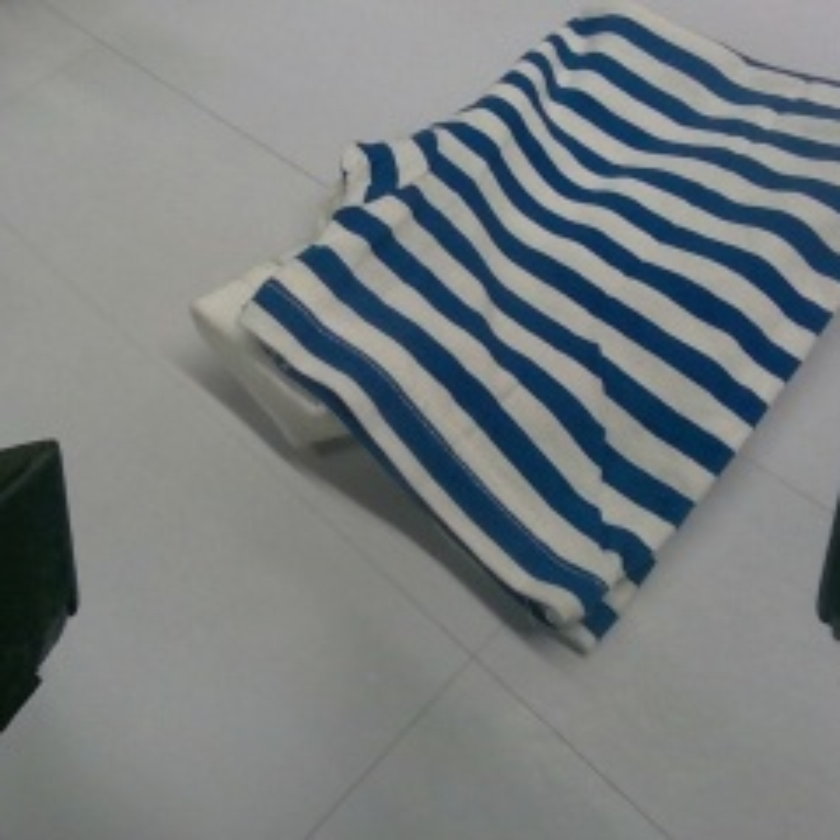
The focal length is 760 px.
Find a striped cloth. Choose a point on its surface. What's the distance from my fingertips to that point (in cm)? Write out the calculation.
Where the fingertips would meet: at (433, 463), depth ≈ 11.2 cm
Striped cloth: at (547, 313), depth ≈ 22.3 cm
Forward = object depth - fingertip depth = 22.3 - 11.2 = 11.1 cm
Right of the fingertips ≈ 4.2 cm
Down from the fingertips ≈ -3.7 cm
Distance = √(forward² + right² + down²) = √(11.1² + 4.2² + (-3.7)²) = 12.4 cm
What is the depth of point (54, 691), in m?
0.194
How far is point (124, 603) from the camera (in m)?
0.205
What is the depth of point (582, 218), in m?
0.242
